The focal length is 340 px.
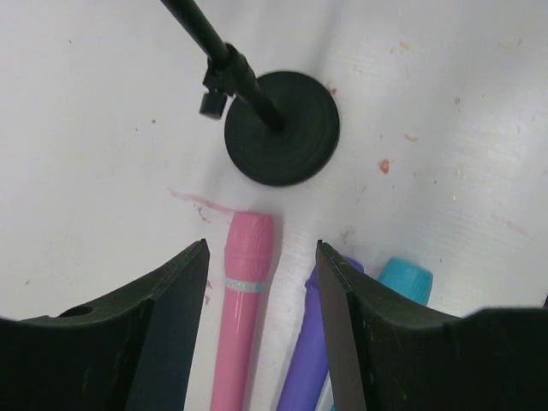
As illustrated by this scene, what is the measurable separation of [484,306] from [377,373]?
0.276 m

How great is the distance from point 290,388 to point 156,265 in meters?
0.186

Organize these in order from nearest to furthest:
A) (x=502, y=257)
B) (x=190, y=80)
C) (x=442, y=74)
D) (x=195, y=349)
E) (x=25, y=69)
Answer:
1. (x=502, y=257)
2. (x=442, y=74)
3. (x=195, y=349)
4. (x=190, y=80)
5. (x=25, y=69)

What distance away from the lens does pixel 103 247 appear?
14.93 inches

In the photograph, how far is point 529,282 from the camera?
0.276 metres

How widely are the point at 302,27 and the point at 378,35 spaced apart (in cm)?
7.7

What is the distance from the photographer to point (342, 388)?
0.093m

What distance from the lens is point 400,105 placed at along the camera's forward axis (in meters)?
0.312

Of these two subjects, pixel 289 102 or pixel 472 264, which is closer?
pixel 472 264

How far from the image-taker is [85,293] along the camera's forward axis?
14.98 inches

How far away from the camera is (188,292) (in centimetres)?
11.6

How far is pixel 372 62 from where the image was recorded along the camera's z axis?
1.057 feet

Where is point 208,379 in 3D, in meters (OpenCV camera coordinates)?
(-0.069, 0.173, 0.338)

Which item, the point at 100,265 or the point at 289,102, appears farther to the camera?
the point at 100,265

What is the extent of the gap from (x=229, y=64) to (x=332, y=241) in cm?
18.9

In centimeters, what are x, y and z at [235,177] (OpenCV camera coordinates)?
(-4.3, -3.3, 34.7)

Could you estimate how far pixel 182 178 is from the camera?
14.23 inches
